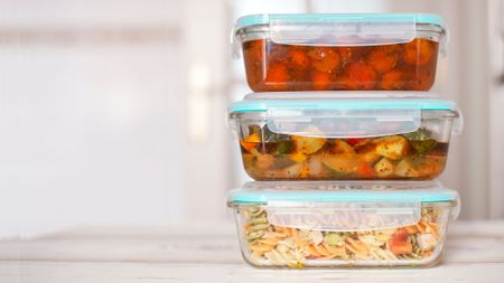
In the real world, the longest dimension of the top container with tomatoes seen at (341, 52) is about 181mm.
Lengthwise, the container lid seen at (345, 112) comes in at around 206mm.
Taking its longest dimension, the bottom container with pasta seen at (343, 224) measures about 190mm.
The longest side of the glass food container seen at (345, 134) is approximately 198mm.
